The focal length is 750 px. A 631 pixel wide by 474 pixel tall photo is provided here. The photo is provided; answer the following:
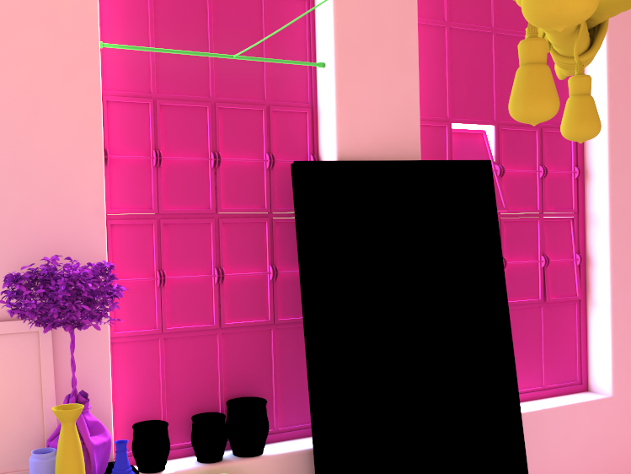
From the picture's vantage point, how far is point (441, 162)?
409cm

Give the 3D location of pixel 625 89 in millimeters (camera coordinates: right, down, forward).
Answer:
(2040, -967, 5033)

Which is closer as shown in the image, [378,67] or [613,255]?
[378,67]

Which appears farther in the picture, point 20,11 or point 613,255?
point 613,255

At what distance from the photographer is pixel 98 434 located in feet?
9.85

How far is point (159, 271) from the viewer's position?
370cm

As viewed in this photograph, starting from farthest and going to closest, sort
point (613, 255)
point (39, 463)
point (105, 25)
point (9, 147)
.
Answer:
point (613, 255) > point (105, 25) > point (9, 147) > point (39, 463)

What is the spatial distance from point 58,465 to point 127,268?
3.82ft

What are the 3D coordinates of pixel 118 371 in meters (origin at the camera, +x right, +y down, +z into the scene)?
(-0.96, 0.66, 3.60)

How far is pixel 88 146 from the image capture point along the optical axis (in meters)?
3.34

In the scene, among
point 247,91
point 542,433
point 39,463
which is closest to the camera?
point 39,463

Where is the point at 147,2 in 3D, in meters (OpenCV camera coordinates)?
(-0.83, -1.16, 3.70)

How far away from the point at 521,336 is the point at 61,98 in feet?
10.4

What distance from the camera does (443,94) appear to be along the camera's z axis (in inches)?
181

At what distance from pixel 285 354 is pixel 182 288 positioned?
2.27 feet

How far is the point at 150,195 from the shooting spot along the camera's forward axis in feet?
12.1

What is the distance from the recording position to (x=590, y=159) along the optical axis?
5085 millimetres

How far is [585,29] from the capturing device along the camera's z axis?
82.0 inches

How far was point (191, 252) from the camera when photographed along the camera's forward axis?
12.4ft

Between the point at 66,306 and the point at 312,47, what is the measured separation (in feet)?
6.79

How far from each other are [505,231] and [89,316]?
2.82 m

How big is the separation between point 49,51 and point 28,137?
1.28 ft

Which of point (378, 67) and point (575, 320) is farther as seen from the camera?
point (575, 320)
